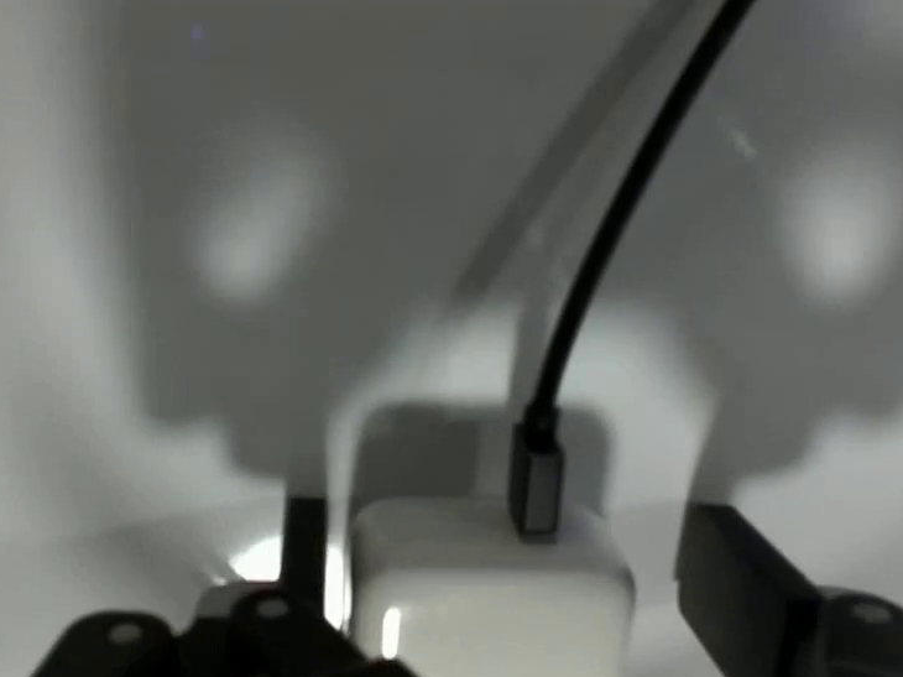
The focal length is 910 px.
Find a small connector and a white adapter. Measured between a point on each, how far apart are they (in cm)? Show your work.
Small connector: pixel (532, 453), depth: about 13.9 cm
White adapter: pixel (500, 614), depth: about 13.3 cm
Offset across the image: about 2.4 cm
Depth offset = 13.9 - 13.3 = 0.6 cm
Total distance = sqrt(offset across the image^2 + depth offset^2) = sqrt(2.4^2 + 0.6^2) = 2.5 cm
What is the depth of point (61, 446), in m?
0.163
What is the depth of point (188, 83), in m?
0.140
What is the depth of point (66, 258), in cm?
15.0
